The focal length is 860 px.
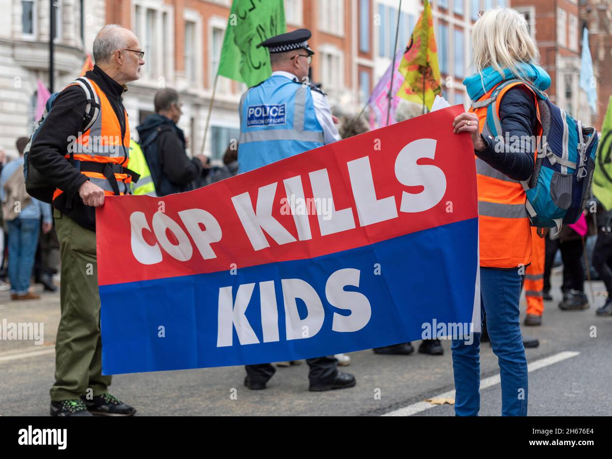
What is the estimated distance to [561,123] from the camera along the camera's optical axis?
3824 mm

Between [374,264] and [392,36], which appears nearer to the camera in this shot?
[374,264]

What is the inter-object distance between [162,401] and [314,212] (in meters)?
2.00

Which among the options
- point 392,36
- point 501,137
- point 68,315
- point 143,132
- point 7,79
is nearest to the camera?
point 501,137

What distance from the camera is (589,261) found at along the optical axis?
1393 cm

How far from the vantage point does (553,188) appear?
3807 mm

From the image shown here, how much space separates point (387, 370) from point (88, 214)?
9.12 feet

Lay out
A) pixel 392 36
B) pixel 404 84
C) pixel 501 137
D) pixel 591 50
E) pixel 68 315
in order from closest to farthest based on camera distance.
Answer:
pixel 501 137
pixel 68 315
pixel 404 84
pixel 591 50
pixel 392 36

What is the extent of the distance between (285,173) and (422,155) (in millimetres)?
706

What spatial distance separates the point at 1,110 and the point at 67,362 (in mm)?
23429

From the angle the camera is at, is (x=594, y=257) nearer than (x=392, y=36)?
Yes

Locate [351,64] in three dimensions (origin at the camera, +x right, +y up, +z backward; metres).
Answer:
(2.47, 8.91, -46.19)

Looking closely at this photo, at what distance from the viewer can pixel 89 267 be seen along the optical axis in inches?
192

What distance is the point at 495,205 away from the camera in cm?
396

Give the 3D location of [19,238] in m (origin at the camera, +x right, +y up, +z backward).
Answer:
(-3.99, -0.12, -11.92)

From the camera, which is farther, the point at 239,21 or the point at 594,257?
the point at 594,257

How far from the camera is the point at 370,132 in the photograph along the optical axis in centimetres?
409

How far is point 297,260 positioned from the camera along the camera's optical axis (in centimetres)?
421

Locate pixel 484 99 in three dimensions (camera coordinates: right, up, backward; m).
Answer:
(0.82, 0.60, -3.94)

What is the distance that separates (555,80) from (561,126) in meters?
27.7

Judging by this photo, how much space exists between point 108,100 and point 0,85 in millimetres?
23558

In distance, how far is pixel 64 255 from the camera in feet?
16.2

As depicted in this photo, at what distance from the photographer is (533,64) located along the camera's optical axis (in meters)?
3.91
